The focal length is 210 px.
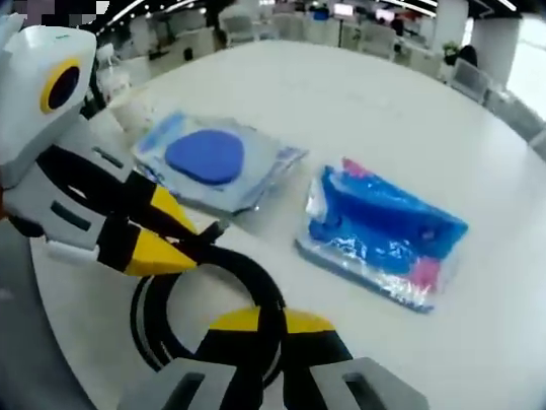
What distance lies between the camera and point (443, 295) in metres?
0.123

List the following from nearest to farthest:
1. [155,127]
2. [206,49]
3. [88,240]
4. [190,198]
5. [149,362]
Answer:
[88,240] → [149,362] → [190,198] → [155,127] → [206,49]

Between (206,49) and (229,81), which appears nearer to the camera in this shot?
(229,81)

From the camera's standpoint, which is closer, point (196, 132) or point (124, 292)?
point (124, 292)

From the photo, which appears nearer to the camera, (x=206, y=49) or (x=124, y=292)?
(x=124, y=292)

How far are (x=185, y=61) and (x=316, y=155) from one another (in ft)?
16.171

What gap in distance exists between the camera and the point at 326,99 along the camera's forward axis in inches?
13.50

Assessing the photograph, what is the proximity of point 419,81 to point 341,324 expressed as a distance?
0.789 m

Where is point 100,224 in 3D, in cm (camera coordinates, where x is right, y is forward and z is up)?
(-9.2, 8.7, -0.9)

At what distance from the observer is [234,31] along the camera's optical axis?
2171mm

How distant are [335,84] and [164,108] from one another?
36.0 cm

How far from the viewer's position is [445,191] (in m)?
0.202

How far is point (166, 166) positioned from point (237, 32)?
9.851 ft

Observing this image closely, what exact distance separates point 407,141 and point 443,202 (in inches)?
4.58

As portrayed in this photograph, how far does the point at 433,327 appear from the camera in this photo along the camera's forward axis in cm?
11.3

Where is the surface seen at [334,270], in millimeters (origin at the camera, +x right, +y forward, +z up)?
(47, 152, -49)

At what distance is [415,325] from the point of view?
0.118 m

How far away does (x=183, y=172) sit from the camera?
222mm

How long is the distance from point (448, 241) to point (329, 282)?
10.3 centimetres

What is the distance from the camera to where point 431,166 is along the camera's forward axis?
229mm

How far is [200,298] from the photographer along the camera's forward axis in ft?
0.466

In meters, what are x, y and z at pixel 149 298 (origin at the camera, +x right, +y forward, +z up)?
(-0.091, 0.128, -0.068)

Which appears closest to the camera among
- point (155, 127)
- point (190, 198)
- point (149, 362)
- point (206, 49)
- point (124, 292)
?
point (149, 362)
